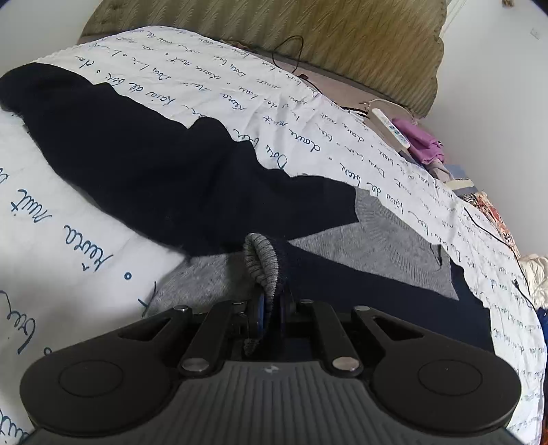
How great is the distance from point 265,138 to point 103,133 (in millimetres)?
180

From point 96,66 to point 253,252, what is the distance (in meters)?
0.335

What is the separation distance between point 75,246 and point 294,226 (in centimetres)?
17.1

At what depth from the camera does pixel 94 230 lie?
14.2cm

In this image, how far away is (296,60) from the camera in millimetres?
805

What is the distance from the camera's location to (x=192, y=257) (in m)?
0.163

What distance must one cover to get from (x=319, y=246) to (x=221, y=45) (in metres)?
0.457

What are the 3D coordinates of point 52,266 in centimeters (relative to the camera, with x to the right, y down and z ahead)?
(-13.4, 2.4, 11.4)

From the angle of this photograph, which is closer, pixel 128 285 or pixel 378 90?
pixel 128 285

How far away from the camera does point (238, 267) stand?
170 mm

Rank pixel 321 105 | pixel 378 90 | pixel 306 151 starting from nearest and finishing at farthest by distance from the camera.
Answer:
pixel 306 151, pixel 321 105, pixel 378 90

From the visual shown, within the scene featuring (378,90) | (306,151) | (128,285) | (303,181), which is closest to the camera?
(128,285)

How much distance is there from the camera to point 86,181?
0.499 ft

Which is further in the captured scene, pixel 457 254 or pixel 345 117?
pixel 345 117

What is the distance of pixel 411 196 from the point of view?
39.1cm

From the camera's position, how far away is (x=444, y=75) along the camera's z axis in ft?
4.580

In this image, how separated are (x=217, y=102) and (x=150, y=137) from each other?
137mm

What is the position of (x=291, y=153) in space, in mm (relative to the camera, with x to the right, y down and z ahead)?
(25, -87, 295)

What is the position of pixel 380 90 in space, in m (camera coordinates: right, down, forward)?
(0.593, -0.741, 1.158)

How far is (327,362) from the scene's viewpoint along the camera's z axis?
6.0 centimetres

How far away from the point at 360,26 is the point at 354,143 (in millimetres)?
772

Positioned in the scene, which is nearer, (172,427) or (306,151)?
(172,427)

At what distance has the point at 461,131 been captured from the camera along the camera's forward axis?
4.777 feet
